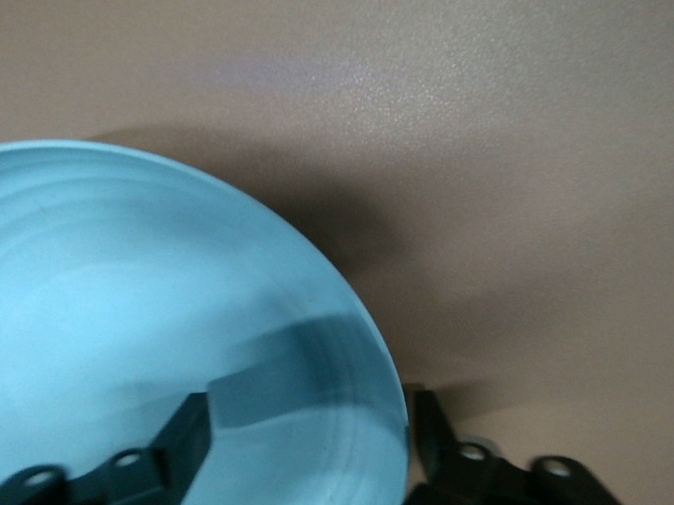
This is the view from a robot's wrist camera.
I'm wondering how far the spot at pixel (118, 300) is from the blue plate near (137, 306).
0.7 centimetres

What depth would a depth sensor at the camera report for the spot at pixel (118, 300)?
14.2 centimetres

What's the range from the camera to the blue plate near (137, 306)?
14.3 centimetres

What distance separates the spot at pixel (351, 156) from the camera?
13.6 centimetres

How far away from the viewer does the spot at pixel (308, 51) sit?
12.9 centimetres

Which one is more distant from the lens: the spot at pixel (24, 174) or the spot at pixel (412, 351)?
The spot at pixel (412, 351)

